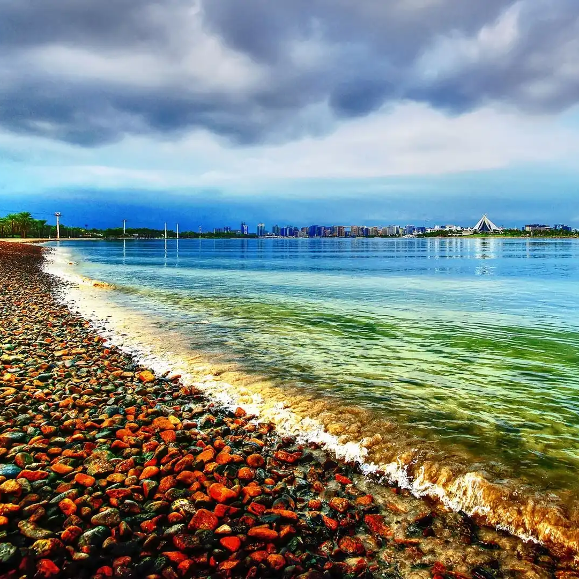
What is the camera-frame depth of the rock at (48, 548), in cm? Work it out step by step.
Edges: (30, 548), (62, 543)
True span across the line of sight ≈ 33.2 cm
Apparent span = √((62 − 30)² + (548 − 543)²) = 32 px
Focal length ≈ 480 px
Distance from the camera = focal length × true span / apparent span = 480 × 33.2 / 32 = 498.0 cm
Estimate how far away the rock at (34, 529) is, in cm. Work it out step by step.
Edges: (19, 521), (51, 537)
True span across the line of sight ≈ 37.9 cm
Apparent span = √((51 − 19)² + (537 − 521)²) = 36 px
Distance from the camera = focal length × true span / apparent span = 480 × 37.9 / 36 = 505.3 cm
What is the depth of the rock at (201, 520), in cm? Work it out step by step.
Edges: (189, 521), (218, 521)
True span across the line of sight ≈ 34.2 cm
Apparent span = 218 − 189 = 29 px
Distance from the camera = focal length × true span / apparent span = 480 × 34.2 / 29 = 566.1 cm
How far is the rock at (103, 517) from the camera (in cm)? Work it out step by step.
Edges: (90, 519), (120, 518)
True span across the line of sight ≈ 34.1 cm
Apparent span = √((120 − 90)² + (519 − 518)²) = 30 px
Distance from the camera = focal length × true span / apparent span = 480 × 34.1 / 30 = 545.6 cm
